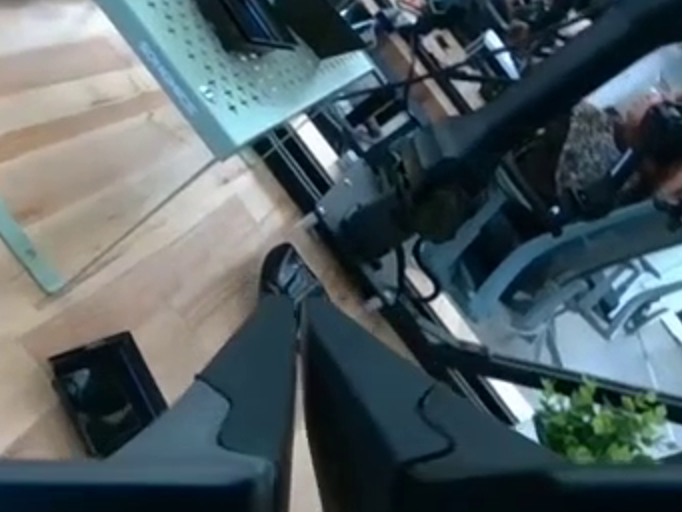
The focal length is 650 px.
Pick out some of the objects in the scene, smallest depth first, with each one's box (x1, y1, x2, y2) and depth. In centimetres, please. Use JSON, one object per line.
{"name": "black plastic tray", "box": [48, 332, 168, 458], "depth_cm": 35.3}
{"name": "black shoe-shaped object", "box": [258, 242, 326, 304], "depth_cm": 54.0}
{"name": "green plant", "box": [536, 380, 666, 464], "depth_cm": 58.2}

